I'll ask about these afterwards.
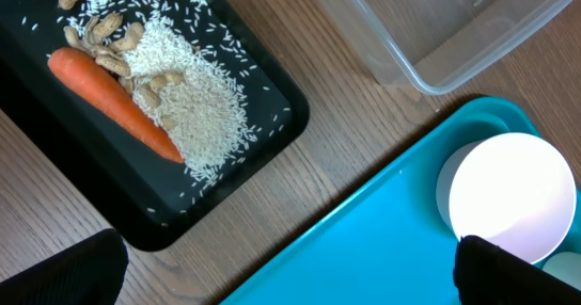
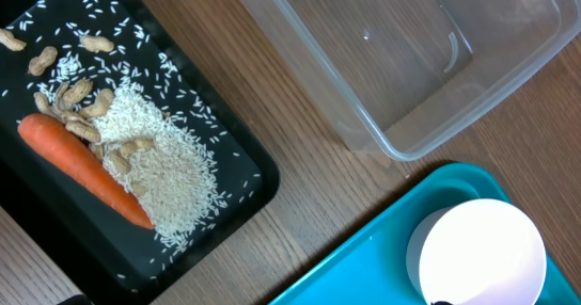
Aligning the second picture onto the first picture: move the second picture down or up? Up
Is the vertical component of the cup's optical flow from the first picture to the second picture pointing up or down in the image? Down
